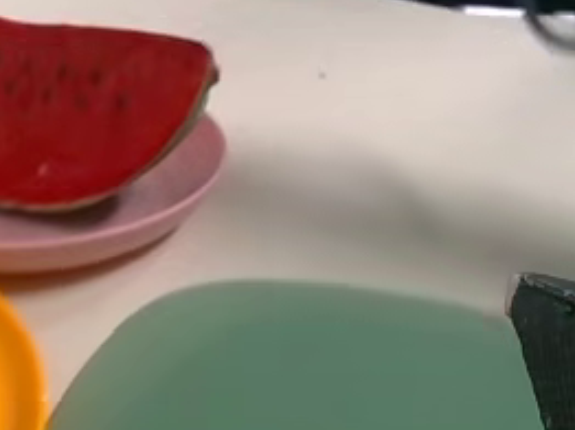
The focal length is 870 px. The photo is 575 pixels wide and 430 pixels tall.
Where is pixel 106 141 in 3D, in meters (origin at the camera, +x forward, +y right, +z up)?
(0.349, -0.074, 0.030)

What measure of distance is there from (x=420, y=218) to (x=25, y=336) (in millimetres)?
199

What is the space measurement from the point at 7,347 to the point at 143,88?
12.8 centimetres

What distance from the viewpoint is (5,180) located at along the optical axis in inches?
13.86

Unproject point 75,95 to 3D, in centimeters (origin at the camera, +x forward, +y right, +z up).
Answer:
(34.9, -8.7, 4.9)

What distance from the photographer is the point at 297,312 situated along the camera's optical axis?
0.323 meters

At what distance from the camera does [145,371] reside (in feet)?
0.922

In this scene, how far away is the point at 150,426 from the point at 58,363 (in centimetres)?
4.4

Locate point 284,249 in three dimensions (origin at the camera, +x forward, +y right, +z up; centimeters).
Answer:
(36.4, -0.2, -1.4)

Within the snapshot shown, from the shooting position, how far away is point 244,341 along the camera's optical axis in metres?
0.304

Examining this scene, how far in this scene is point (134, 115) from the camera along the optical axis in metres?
0.348

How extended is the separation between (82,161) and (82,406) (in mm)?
123

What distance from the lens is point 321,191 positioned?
413 millimetres

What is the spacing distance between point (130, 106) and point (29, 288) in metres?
0.085

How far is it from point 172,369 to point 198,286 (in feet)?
0.171

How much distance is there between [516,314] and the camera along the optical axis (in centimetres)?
10.5

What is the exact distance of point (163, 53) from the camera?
0.345 meters

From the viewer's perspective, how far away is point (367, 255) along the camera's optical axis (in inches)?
14.40
